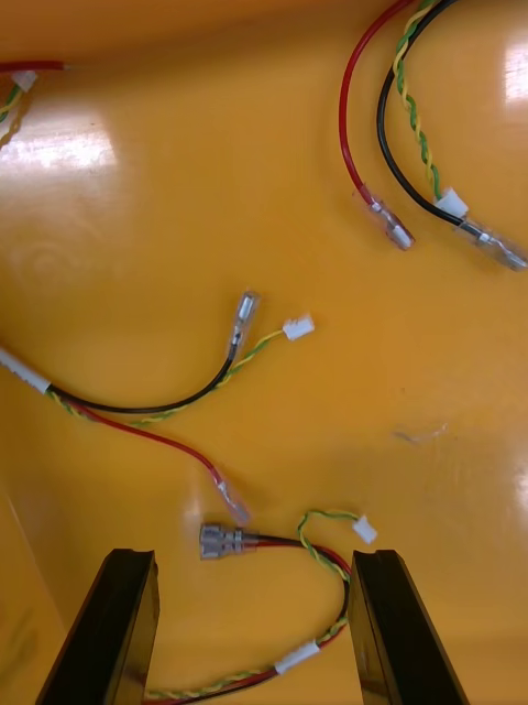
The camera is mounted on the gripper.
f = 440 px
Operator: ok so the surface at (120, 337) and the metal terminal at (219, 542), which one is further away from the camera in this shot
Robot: metal terminal at (219, 542)
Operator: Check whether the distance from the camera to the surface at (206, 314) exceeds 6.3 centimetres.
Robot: Yes.
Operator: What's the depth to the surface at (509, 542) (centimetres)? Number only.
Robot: 15.8
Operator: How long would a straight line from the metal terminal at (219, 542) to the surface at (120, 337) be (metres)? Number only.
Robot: 0.086
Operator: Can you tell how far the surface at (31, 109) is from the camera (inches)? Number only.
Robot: 4.8
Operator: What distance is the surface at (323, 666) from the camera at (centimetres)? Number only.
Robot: 18.8
